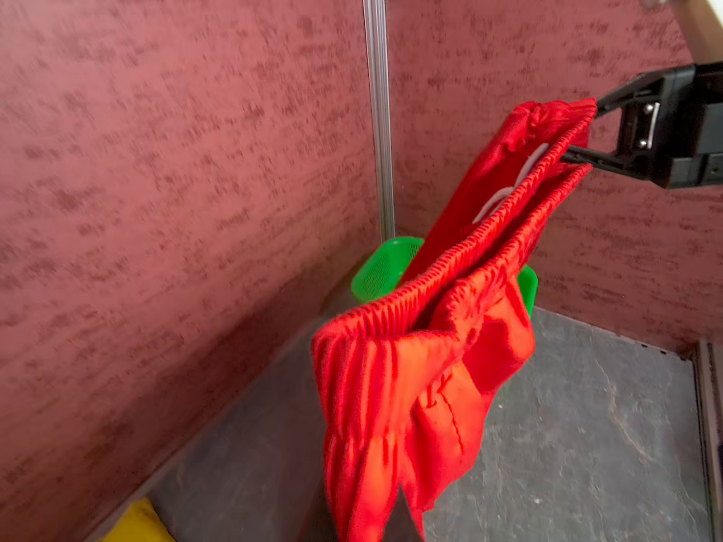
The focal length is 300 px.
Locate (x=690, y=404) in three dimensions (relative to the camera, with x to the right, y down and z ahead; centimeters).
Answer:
(56.7, 21.6, 53.2)

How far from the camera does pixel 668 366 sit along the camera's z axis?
590 millimetres

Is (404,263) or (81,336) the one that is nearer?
(81,336)

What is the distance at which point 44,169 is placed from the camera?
12.91 inches

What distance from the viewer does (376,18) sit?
656 millimetres

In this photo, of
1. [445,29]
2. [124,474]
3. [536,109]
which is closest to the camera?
[536,109]

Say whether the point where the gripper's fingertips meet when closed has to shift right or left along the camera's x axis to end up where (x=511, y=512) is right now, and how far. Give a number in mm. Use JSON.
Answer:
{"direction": "right", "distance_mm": 219}

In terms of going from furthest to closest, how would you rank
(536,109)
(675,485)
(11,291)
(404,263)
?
(404,263) > (675,485) > (11,291) > (536,109)

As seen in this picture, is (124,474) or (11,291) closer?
(11,291)

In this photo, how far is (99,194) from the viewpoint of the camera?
1.221ft

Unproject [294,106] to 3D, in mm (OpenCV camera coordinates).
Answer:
(-126, -289, 570)

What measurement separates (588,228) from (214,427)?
839mm

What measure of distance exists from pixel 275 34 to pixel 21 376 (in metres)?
0.571

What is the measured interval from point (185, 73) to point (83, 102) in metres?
0.126

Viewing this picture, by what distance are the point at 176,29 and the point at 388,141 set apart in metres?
0.524

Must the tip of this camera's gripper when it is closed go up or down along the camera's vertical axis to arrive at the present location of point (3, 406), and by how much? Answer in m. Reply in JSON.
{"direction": "down", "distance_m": 0.101}

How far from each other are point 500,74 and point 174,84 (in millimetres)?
577

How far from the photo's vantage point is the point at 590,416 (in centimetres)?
53.5

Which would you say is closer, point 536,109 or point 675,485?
point 536,109

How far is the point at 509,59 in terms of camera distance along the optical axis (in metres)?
0.584

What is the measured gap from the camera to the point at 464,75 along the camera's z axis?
639 mm

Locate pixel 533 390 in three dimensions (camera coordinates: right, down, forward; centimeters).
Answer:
(32.5, 21.1, 58.2)

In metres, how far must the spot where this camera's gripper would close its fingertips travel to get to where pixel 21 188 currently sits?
0.444

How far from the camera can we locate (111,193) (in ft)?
1.251

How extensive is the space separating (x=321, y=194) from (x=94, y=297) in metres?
0.439

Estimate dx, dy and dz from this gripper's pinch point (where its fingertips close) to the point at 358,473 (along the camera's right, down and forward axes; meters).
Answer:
(0.001, -0.015, -0.038)

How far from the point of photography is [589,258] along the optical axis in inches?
26.23
